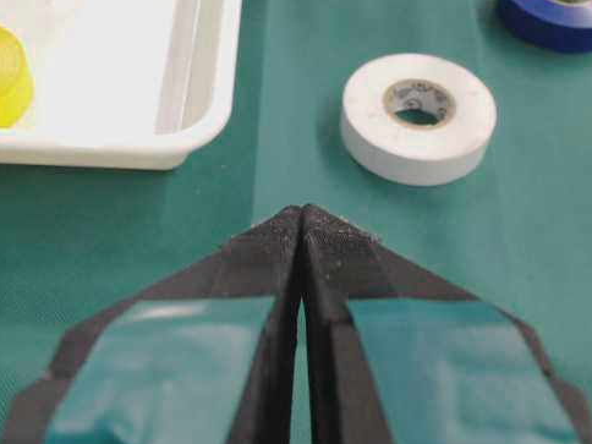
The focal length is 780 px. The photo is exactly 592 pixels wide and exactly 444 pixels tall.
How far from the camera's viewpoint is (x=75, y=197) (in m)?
0.330

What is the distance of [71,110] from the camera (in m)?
0.362

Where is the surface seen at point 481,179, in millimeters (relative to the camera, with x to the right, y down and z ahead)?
(83, -19, 353)

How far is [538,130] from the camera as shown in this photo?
0.375 m

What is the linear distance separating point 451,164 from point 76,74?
185mm

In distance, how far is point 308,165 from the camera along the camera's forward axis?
35.1 cm

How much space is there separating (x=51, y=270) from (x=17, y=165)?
6.1cm

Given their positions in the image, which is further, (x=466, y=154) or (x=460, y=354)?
(x=466, y=154)

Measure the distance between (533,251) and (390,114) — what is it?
86 mm

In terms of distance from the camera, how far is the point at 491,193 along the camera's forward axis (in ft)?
1.140

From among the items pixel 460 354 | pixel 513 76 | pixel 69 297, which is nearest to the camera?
pixel 460 354

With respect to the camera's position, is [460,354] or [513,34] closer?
[460,354]

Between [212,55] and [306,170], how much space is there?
0.067 metres

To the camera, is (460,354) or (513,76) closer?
(460,354)

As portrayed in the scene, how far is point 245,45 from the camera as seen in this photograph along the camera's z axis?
0.399 m

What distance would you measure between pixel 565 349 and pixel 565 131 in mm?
121

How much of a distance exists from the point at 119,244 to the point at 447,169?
14.4 cm

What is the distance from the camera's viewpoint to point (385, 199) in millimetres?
341

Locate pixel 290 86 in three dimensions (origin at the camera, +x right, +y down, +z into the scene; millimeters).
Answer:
(-3, -67, 382)

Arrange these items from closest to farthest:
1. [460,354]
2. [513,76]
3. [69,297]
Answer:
1. [460,354]
2. [69,297]
3. [513,76]

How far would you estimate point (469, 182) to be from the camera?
13.81 inches

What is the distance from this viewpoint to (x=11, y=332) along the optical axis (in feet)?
0.947

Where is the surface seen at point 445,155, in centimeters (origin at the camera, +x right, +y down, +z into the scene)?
(6.4, -2.8, 33.6)
